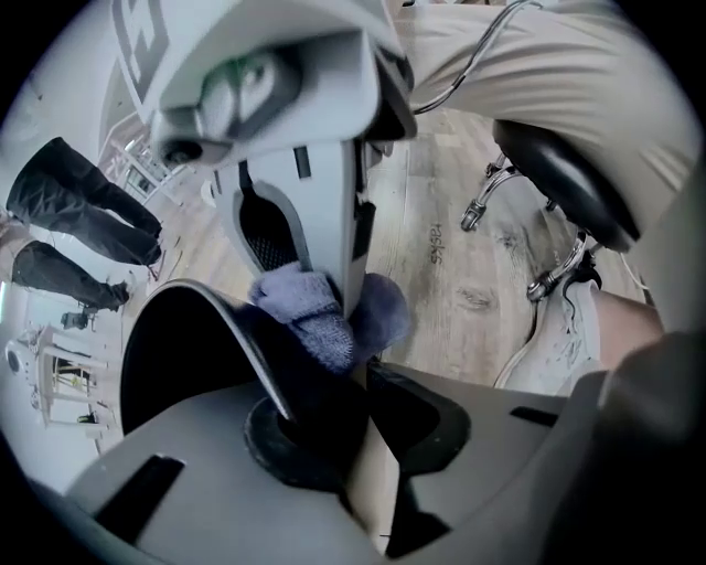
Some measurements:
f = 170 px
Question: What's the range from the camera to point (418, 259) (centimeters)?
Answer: 31.2 centimeters

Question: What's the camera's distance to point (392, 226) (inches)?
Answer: 14.0 inches

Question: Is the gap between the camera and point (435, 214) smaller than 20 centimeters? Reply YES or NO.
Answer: NO

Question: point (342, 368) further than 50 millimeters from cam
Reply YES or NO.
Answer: YES

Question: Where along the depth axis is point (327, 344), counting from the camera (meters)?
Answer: 0.087 meters

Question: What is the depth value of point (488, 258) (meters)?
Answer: 0.282 meters

